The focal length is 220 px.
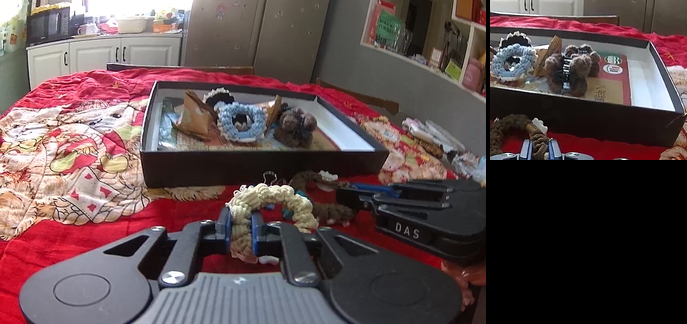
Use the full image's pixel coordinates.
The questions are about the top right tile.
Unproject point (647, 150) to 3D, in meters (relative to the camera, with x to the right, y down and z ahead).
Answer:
(0.058, 0.065, 0.197)

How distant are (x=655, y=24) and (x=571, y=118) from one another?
1295 mm

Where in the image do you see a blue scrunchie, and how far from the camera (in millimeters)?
(513, 62), 287 millimeters

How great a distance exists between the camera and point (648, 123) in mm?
192

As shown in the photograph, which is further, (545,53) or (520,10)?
(520,10)

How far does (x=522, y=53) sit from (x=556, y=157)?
21.4 centimetres

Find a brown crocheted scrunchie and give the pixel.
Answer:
(509, 123)

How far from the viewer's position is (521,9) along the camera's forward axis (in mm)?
1725

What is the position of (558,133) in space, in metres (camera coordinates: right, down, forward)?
(-0.028, 0.051, 0.206)

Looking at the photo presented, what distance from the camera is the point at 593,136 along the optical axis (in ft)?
0.670

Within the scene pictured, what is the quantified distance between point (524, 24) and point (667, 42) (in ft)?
1.171

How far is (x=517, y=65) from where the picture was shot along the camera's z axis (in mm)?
264

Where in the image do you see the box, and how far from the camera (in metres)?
[542,109], 0.196 metres

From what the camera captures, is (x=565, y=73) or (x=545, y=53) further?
(x=545, y=53)

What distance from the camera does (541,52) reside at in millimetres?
284

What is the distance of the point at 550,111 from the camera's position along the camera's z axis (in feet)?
0.642

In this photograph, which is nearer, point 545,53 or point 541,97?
point 541,97

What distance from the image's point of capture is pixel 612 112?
190mm

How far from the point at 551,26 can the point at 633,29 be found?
8.24 inches

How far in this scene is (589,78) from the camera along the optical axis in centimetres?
30.2
